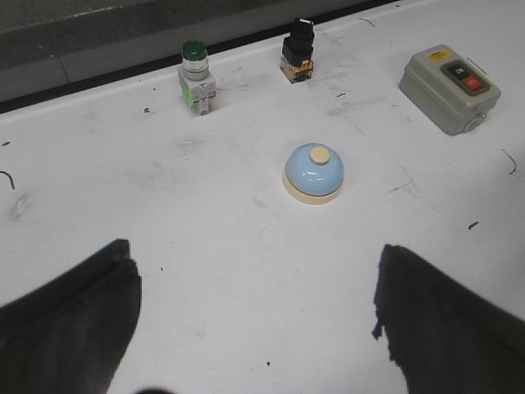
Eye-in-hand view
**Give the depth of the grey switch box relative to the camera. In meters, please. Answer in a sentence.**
It's roughly 0.452 m from the lens.

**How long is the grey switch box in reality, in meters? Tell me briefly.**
About 0.110 m, I think.

